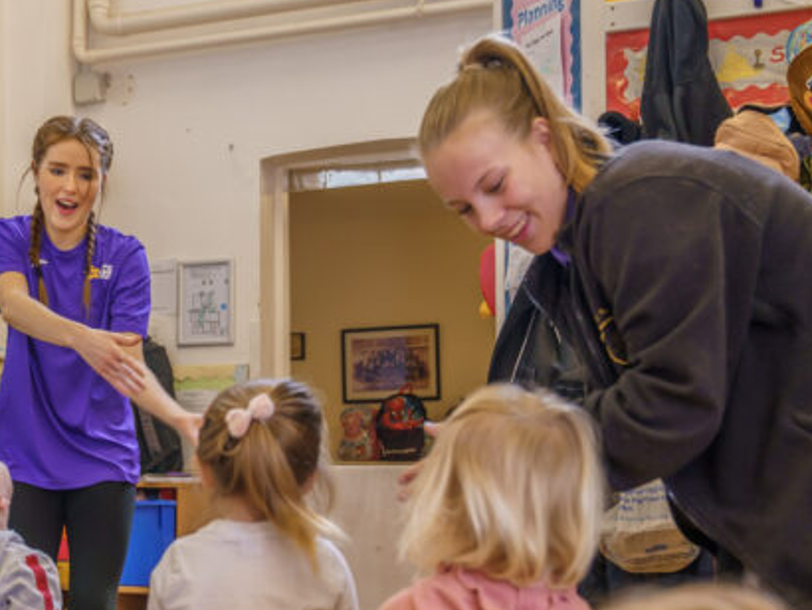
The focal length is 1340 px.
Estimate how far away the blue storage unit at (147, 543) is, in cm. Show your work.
Endpoints: (159, 498), (142, 588)
Physical span ~ 31.4 cm
Span in pixels = sqrt((159 - 142)**2 + (588 - 498)**2) = 92 px
Depth = focal length * physical span / span in pixels = 1340 * 31.4 / 92 = 457.3 cm
